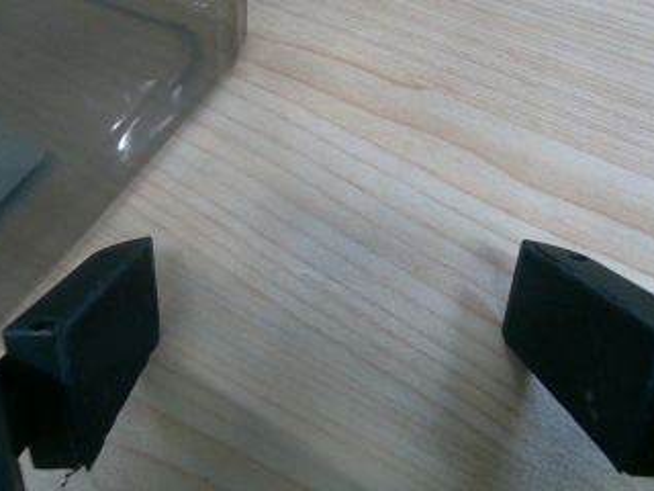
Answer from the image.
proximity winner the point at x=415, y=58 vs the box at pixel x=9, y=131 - the box at pixel x=9, y=131
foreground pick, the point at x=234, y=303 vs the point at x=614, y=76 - the point at x=234, y=303
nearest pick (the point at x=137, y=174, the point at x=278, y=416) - the point at x=278, y=416
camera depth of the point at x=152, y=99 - 13.0cm
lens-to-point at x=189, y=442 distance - 8.8cm
